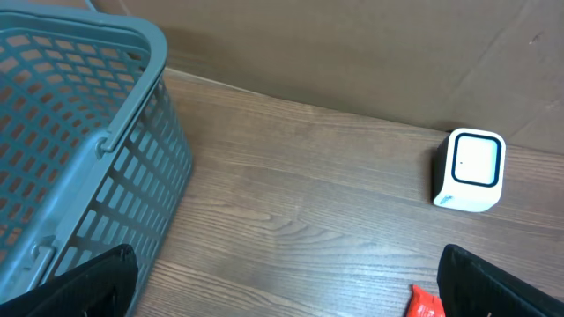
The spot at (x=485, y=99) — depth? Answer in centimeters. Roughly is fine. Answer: About 49 cm.
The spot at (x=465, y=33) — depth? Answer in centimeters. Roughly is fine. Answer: About 40 cm.
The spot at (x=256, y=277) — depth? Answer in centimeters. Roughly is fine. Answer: About 47 cm.
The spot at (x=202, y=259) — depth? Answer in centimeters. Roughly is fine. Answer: About 49 cm.
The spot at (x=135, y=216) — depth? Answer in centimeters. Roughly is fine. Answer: About 36 cm.
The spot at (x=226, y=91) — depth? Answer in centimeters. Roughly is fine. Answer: About 65 cm.
